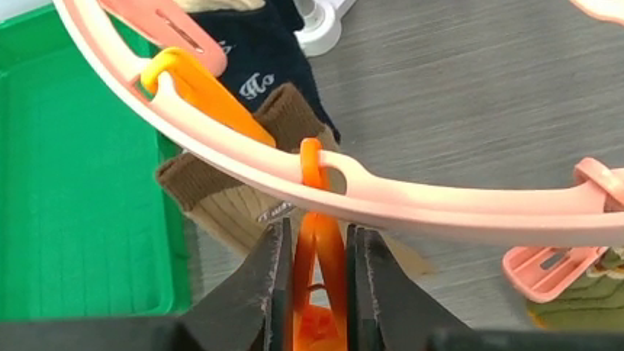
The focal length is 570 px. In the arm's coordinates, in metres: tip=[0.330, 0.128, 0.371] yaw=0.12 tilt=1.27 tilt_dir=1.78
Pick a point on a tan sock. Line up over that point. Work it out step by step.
Tan sock: pixel (230, 209)
Going straight down, the gripper lands at: (329, 244)
Gap right in the picture ≈ -0.071 m
Gap up in the picture ≈ 0.042 m
Picture right, in the arm's axes = (cos(yaw), sin(yaw)) = (cos(0.12), sin(0.12)) = (0.993, 0.120)
Picture up, in the arm's axes = (-sin(yaw), cos(yaw)) = (-0.120, 0.993)
Move = gap right · picture right + gap up · picture up = -0.071 · (0.993, 0.120) + 0.042 · (-0.120, 0.993) = (-0.076, 0.033) m
Goal = tip + move = (0.330, 0.128) + (-0.076, 0.033) = (0.254, 0.161) m
Length of the move = √((-0.076)² + 0.033²) = 0.083 m
Already lined up (within 0.02 m)? 0.083 ≥ 0.02, so no
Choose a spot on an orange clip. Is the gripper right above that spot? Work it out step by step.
Orange clip: pixel (198, 86)
Going straight down, the gripper lands at: (329, 244)
Gap right in the picture ≈ -0.041 m
Gap up in the picture ≈ 0.050 m
Picture right, in the arm's axes = (cos(yaw), sin(yaw)) = (cos(0.12), sin(0.12)) = (0.993, 0.120)
Picture up, in the arm's axes = (-sin(yaw), cos(yaw)) = (-0.120, 0.993)
Move = gap right · picture right + gap up · picture up = -0.041 · (0.993, 0.120) + 0.050 · (-0.120, 0.993) = (-0.047, 0.045) m
Goal = tip + move = (0.330, 0.128) + (-0.047, 0.045) = (0.283, 0.173) m
Length of the move = √((-0.047)² + 0.045²) = 0.065 m
Lined up (within 0.02 m)? 0.065 ≥ 0.02, so no
